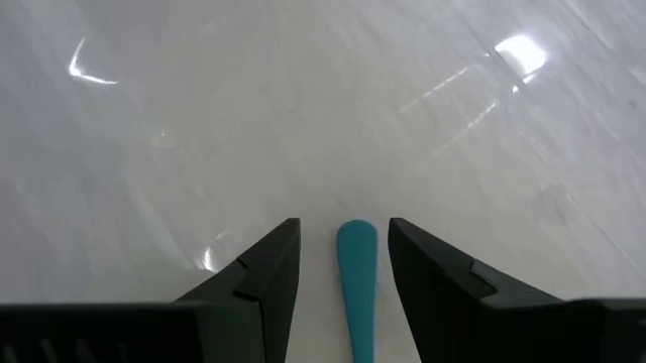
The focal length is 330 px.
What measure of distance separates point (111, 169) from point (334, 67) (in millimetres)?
110

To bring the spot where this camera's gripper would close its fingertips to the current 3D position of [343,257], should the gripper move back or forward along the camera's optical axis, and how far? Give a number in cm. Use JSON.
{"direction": "forward", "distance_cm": 3.0}

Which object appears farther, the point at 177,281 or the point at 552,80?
the point at 552,80

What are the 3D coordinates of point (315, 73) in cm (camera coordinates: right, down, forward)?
(-0.3, -5.1, 15.9)

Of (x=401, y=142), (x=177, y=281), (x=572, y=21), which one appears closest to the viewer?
(x=177, y=281)

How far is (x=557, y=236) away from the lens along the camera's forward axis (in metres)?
0.155

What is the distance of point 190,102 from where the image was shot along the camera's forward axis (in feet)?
0.485

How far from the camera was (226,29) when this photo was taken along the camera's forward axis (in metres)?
0.158

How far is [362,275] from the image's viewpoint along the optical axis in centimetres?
13.8

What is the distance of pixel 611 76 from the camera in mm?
180

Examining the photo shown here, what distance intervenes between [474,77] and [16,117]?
0.695 feet

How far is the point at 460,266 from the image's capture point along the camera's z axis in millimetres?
73

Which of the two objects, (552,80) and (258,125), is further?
(552,80)

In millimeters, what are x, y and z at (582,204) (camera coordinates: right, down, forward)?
(129, 12, 160)

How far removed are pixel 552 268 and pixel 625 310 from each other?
138mm

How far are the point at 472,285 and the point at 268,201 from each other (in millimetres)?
94

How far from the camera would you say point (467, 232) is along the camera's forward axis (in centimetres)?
15.0

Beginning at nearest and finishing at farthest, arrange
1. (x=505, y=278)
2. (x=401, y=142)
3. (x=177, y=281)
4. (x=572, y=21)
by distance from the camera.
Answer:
(x=505, y=278), (x=177, y=281), (x=401, y=142), (x=572, y=21)

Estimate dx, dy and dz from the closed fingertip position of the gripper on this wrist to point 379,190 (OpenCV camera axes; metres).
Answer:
(0.016, -0.014, 0.040)

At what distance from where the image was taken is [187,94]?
5.85 inches

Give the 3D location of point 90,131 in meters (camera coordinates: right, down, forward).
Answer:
(-0.099, -0.021, 0.139)

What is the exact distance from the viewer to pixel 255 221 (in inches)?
5.50

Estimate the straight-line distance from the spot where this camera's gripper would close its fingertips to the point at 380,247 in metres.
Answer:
0.039

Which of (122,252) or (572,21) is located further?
(572,21)

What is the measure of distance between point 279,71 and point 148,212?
3.37 inches

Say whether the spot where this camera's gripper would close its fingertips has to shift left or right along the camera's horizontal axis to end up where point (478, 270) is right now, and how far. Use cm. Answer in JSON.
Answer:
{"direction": "right", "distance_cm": 2.4}

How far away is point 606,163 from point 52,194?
0.258 m
